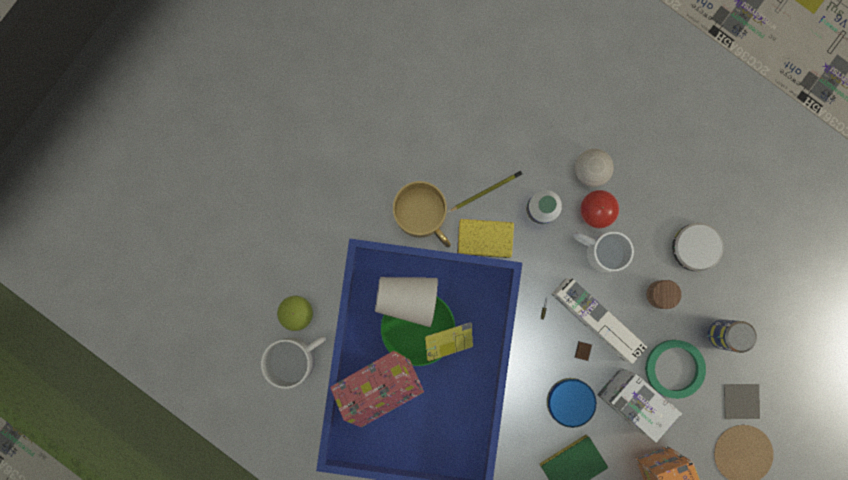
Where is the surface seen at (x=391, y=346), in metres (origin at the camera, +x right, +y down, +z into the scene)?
(-0.057, 0.186, 2.139)

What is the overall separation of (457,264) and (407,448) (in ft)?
1.100

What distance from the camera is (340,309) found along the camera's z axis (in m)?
2.087

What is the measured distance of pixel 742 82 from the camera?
2.179m

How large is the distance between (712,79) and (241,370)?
0.984 m

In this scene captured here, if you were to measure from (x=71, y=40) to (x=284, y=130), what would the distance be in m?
0.396

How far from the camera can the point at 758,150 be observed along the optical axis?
217.4cm

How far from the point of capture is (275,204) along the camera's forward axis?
2.170 metres

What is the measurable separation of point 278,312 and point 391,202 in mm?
278

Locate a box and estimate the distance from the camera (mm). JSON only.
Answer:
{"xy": [599, 320], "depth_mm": 2066}

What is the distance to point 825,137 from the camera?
85.63 inches

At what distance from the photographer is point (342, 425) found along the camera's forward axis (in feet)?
7.053

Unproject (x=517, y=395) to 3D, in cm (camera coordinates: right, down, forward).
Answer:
(16.5, 27.4, 215.5)

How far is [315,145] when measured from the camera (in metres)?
2.174

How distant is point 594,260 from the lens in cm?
209.2
